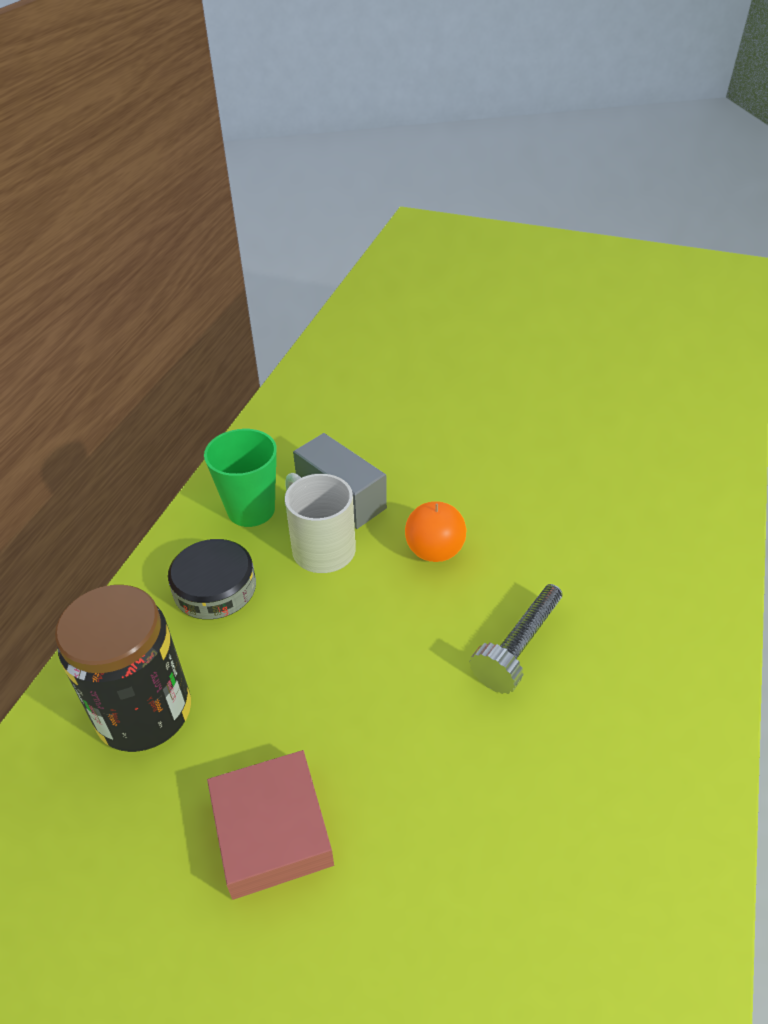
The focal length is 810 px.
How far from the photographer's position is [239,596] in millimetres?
797

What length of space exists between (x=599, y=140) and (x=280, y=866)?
157.56 inches

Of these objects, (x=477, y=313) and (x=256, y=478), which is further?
(x=477, y=313)

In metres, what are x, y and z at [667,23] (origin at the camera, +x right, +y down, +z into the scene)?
(1.388, -2.392, 3.943)

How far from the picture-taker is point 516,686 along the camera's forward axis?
72.4 centimetres

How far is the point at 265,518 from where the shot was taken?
0.897 m

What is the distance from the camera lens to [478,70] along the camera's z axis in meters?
3.920

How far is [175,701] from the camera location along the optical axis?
69.0 cm

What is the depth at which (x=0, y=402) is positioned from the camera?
3.692 ft

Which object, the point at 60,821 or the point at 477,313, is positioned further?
the point at 477,313

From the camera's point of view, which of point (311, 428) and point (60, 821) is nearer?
point (60, 821)

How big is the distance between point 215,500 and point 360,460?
0.178 meters

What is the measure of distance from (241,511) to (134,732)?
277mm

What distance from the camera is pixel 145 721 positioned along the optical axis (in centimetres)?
67.1

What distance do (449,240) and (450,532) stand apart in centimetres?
73.9

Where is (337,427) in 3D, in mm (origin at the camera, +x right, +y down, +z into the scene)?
(-59, -107, 1019)

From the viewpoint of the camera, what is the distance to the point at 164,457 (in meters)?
1.575
